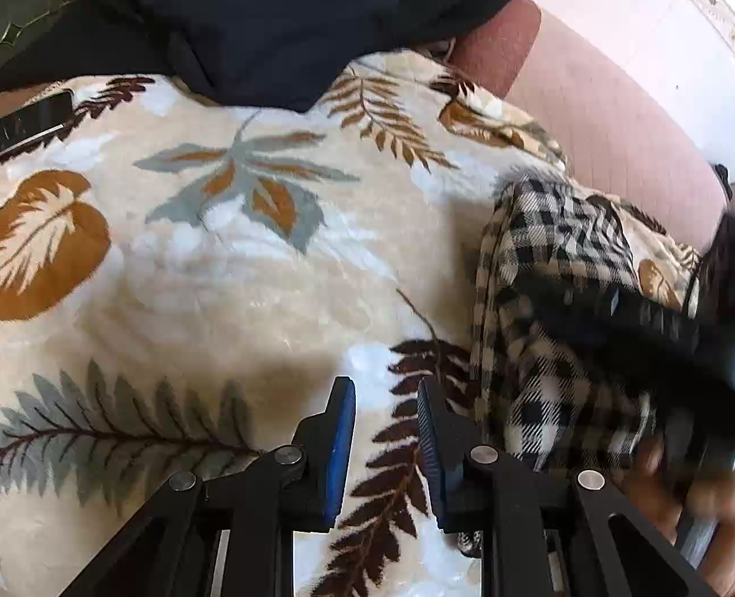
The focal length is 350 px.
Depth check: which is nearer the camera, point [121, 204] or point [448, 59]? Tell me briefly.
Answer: Point [121, 204] is closer.
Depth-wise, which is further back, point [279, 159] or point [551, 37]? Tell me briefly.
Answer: I'd go with point [551, 37].
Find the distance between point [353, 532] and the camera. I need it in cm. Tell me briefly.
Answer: The depth is 14.7 cm.
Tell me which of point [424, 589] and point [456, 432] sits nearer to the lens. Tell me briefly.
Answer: Point [456, 432] is in front.
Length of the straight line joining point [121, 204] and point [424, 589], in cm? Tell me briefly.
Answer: Approximately 29.2 cm.
